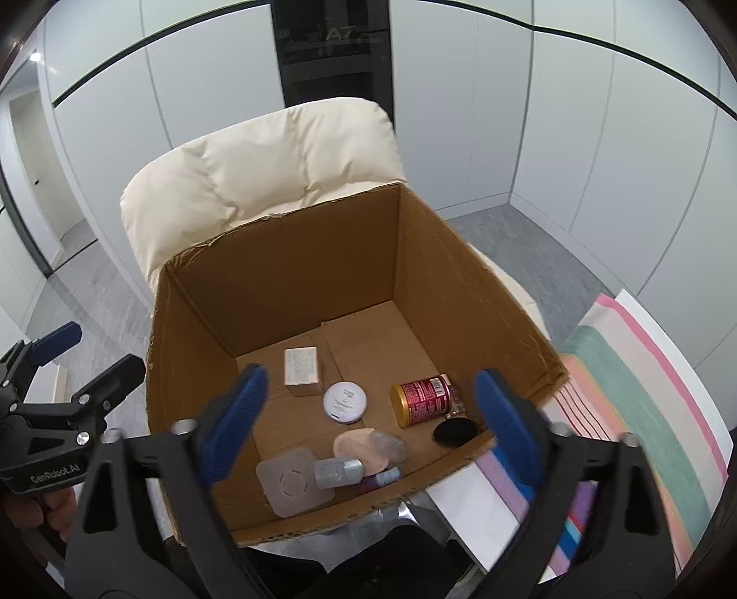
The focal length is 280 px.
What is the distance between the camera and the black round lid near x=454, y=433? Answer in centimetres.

Its depth is about 31 centimetres.

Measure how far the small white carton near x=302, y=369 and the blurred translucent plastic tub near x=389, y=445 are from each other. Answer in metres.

I get 0.15 metres.

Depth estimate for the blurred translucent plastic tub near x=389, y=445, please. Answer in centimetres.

Approximately 32 centimetres.

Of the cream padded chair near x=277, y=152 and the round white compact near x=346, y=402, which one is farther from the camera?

The cream padded chair is further.

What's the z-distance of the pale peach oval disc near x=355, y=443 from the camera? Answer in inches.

The camera is 12 inches from the pale peach oval disc near x=355, y=443.

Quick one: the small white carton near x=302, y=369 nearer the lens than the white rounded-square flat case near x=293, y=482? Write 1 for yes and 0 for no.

0

